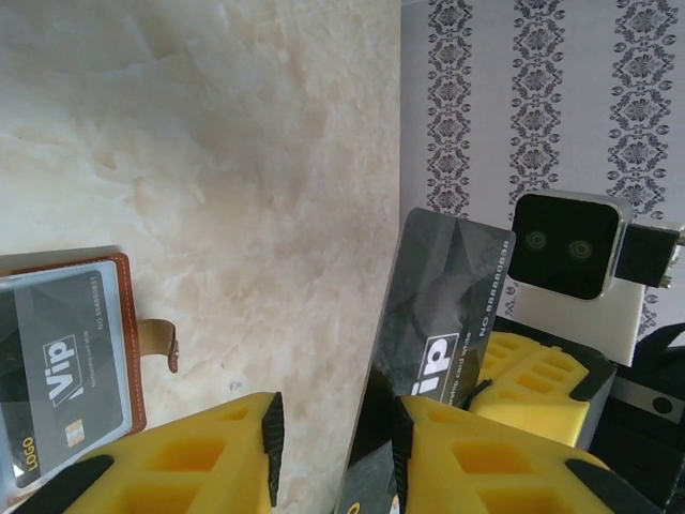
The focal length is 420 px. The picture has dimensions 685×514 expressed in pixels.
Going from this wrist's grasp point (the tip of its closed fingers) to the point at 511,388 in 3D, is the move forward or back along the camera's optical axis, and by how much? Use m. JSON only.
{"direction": "forward", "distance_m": 0.034}

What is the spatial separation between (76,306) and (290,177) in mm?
229

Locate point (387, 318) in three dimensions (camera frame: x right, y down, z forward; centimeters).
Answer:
(1.3, 1.4, 10.1)

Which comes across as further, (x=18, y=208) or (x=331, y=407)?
(x=331, y=407)

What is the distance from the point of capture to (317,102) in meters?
0.430

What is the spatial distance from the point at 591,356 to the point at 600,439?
3.7 centimetres

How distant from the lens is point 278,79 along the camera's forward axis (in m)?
0.364

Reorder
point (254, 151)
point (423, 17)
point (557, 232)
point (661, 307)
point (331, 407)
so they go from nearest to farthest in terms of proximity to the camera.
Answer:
point (557, 232) < point (254, 151) < point (331, 407) < point (661, 307) < point (423, 17)

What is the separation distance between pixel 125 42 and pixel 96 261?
0.121 metres

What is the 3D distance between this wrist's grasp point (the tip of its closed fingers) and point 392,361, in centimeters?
1.8

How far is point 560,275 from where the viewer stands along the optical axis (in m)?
0.180

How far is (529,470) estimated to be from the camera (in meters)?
0.062

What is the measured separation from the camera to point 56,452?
0.192 meters

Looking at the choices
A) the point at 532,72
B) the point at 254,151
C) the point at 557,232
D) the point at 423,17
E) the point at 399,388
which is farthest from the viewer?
the point at 423,17

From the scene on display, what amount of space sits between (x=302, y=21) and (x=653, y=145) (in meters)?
0.517

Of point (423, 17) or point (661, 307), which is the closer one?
point (661, 307)

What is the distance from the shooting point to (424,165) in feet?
2.356

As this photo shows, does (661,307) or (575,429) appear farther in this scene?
(661,307)

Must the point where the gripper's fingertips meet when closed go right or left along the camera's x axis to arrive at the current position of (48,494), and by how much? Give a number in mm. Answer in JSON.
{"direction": "left", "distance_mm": 39}

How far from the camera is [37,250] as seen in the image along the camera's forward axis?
7.55 inches

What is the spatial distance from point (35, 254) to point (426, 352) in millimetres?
183

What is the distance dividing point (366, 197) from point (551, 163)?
306 millimetres

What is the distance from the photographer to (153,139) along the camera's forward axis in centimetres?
24.9

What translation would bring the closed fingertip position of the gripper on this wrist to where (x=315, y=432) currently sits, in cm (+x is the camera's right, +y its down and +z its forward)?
(-2.2, 14.9, 35.6)

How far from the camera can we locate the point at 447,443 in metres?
0.070

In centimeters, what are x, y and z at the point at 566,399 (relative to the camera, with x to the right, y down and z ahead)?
(6.9, 4.2, 12.4)

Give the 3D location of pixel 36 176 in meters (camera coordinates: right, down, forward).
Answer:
(-0.136, -0.039, 0.190)
